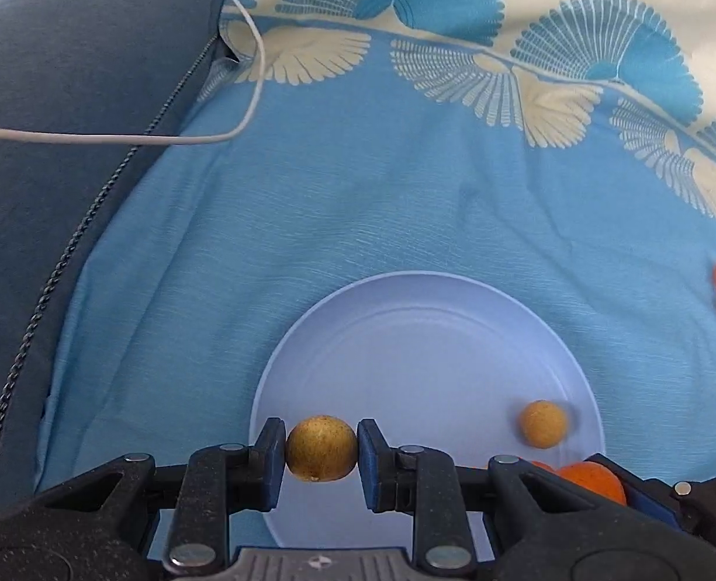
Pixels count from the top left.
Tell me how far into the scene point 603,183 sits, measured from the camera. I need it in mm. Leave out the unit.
377

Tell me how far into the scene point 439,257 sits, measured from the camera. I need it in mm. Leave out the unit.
287

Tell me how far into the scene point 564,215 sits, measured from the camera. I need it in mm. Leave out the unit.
338

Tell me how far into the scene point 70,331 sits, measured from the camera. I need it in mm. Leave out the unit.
215

